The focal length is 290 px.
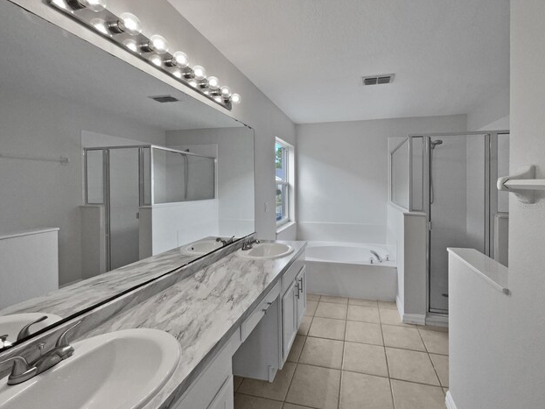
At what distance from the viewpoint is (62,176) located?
1012mm

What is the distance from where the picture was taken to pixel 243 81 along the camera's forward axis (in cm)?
262

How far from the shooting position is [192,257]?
182 cm

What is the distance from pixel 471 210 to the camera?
9.24 feet

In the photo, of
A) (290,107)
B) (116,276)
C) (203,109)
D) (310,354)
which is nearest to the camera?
(116,276)

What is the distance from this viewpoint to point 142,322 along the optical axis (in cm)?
112

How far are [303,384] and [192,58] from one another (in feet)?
7.62

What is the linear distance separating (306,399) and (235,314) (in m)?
1.12

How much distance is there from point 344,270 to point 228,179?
1978 mm

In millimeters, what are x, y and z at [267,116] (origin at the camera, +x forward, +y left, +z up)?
(3288, 59, 995)

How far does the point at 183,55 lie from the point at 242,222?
54.9 inches

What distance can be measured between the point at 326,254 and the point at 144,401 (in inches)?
153

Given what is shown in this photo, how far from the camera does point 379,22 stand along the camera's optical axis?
1840 millimetres

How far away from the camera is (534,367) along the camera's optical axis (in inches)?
36.3

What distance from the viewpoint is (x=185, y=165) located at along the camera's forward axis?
5.92 ft

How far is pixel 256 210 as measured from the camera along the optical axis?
2.91 meters

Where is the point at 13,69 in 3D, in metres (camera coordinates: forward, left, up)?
(0.88, 0.79, 0.41)

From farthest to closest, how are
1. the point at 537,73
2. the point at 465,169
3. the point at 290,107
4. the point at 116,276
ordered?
the point at 290,107 → the point at 465,169 → the point at 116,276 → the point at 537,73

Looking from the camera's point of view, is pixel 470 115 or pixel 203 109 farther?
pixel 470 115

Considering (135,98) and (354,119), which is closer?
(135,98)

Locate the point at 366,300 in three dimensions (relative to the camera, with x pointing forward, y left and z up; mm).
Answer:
(3484, -1138, -1157)

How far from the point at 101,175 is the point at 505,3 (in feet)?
7.59

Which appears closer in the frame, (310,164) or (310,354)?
(310,354)
